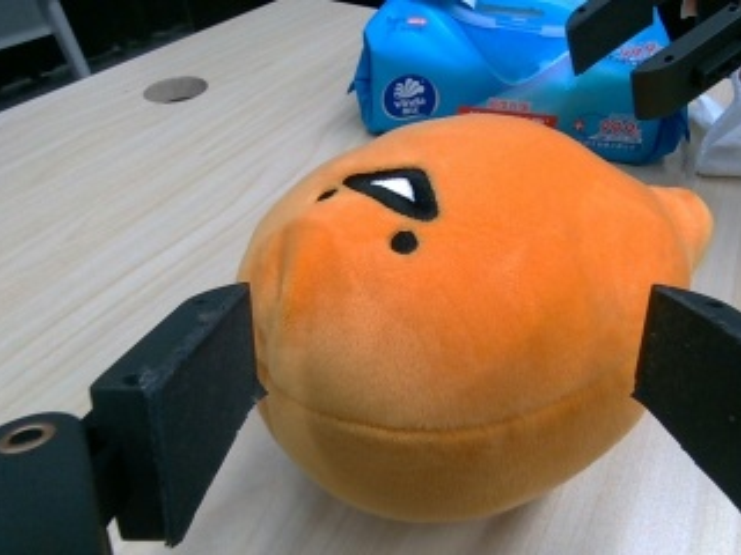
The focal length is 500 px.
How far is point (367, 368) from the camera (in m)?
0.104
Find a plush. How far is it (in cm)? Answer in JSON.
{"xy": [455, 260], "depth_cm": 10.7}
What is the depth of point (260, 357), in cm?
10.4
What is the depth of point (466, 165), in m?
0.123
